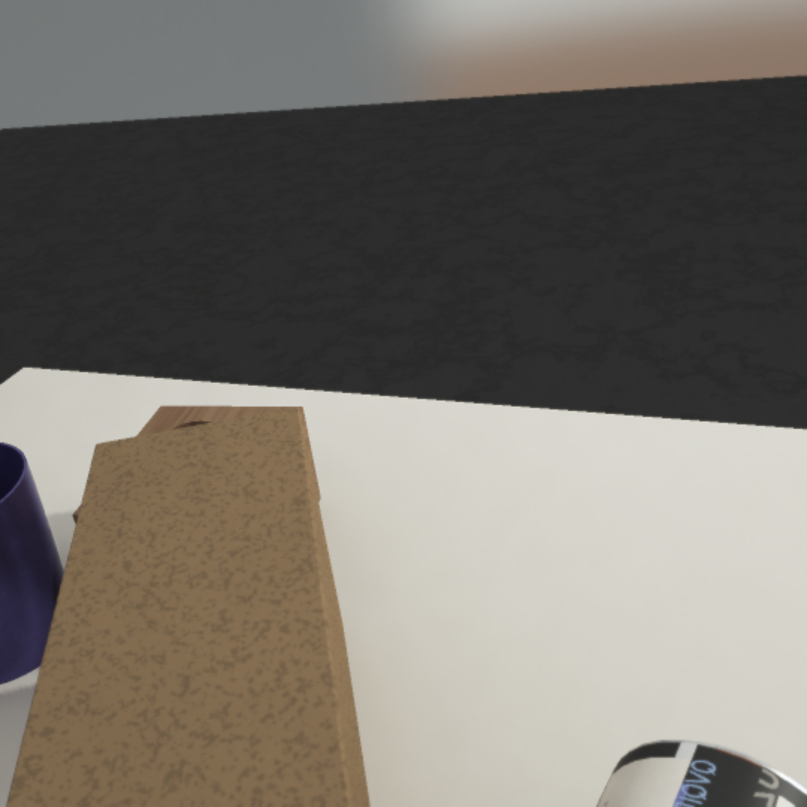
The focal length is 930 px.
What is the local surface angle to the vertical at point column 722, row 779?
89 deg.
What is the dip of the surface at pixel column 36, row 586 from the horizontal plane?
87 deg.
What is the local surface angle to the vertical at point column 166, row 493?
90 deg.
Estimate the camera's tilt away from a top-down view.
60 deg.
